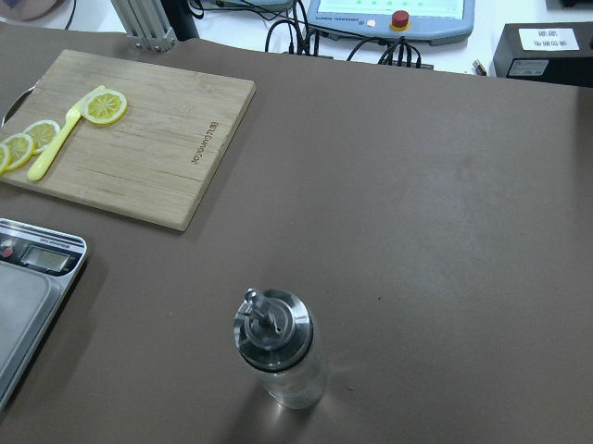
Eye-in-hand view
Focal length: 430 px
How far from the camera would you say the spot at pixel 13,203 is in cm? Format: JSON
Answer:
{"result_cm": 55.4}
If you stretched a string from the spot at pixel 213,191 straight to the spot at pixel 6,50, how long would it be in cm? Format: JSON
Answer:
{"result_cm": 48.8}
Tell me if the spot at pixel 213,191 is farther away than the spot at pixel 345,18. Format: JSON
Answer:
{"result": false}
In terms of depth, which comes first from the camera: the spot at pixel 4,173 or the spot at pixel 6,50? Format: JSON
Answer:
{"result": "spot at pixel 4,173"}
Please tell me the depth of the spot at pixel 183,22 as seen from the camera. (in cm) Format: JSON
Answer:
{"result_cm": 66.9}
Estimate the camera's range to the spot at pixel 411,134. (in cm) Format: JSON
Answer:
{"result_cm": 54.4}
